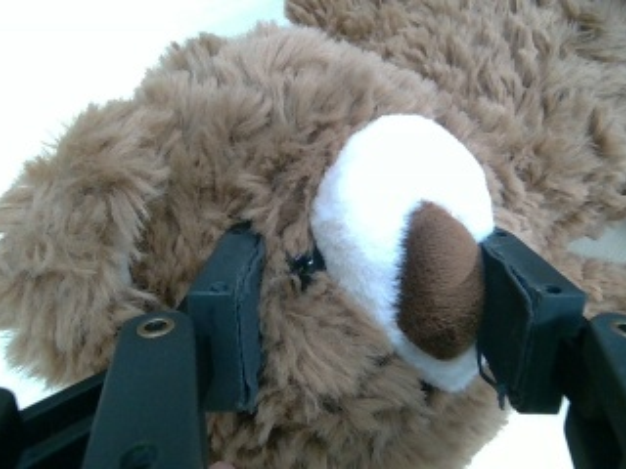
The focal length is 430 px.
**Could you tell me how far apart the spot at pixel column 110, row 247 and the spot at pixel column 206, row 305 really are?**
About 1.3 inches.

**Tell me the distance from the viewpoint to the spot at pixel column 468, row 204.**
About 3.6 inches.

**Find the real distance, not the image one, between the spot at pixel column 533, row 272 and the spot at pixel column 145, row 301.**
About 3.1 inches.

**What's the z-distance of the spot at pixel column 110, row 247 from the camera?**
About 3.6 inches.

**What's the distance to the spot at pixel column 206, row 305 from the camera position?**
About 2.9 inches.

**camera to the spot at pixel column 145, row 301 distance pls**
About 3.7 inches.

